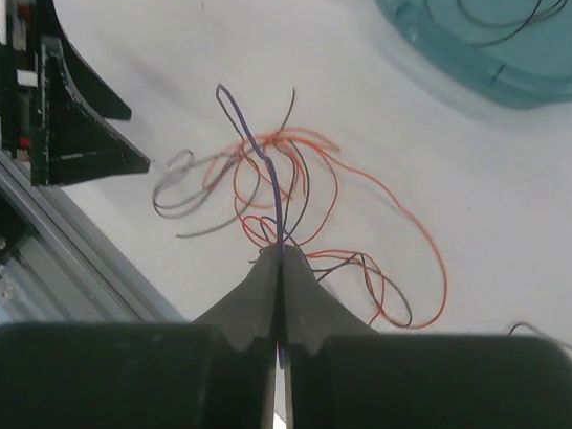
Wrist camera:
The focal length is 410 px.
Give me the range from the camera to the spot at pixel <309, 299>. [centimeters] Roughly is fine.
approximately 10 centimeters

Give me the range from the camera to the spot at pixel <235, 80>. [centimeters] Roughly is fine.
approximately 45 centimeters

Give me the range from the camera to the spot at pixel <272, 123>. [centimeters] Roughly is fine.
approximately 43 centimeters

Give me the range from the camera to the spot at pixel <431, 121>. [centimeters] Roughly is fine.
approximately 41 centimeters

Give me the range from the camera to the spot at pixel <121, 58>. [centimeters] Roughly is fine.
approximately 49 centimeters

